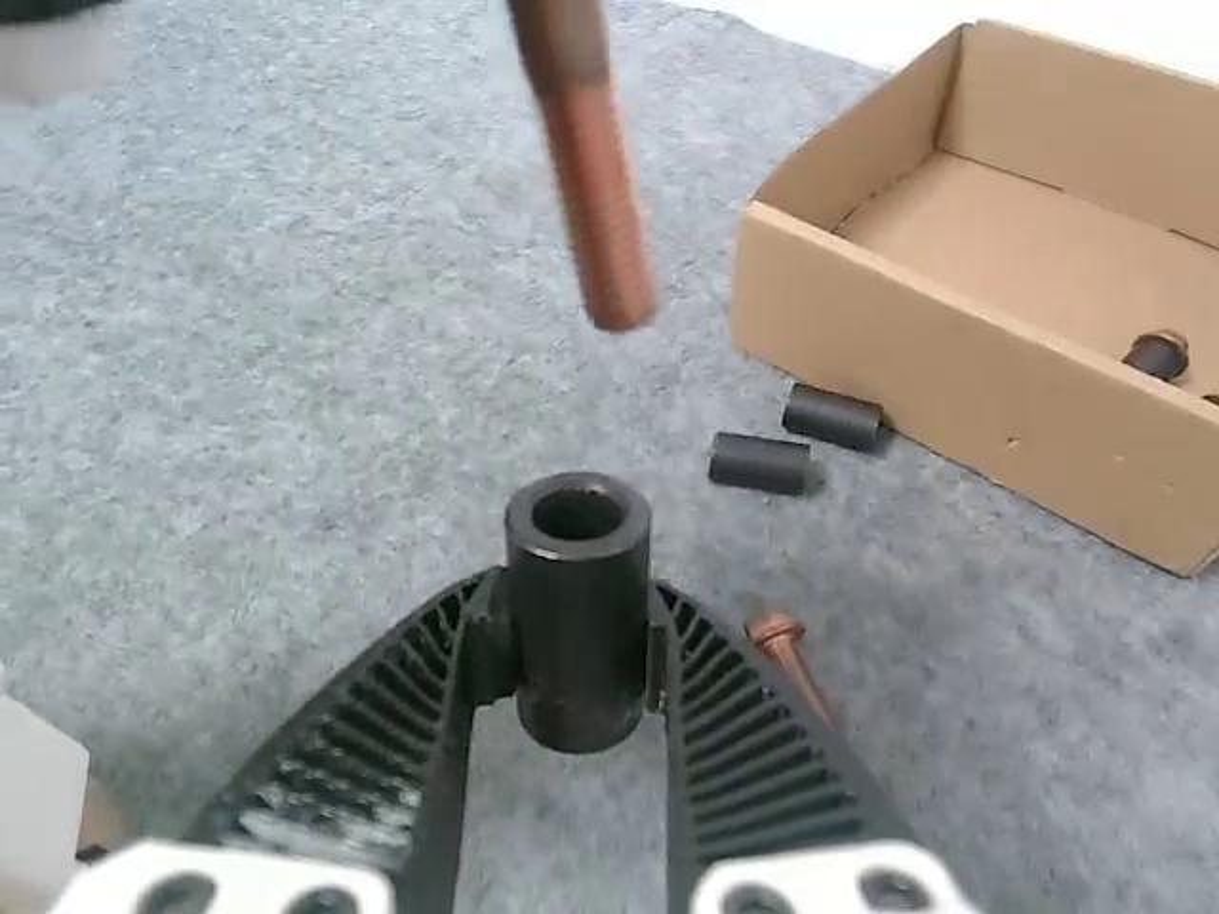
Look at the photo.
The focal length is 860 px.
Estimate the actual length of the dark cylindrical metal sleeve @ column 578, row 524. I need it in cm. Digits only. 4.1
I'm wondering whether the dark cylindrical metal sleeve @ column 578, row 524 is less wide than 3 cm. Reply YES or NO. YES
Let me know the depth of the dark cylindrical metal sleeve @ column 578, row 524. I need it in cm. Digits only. 12.4
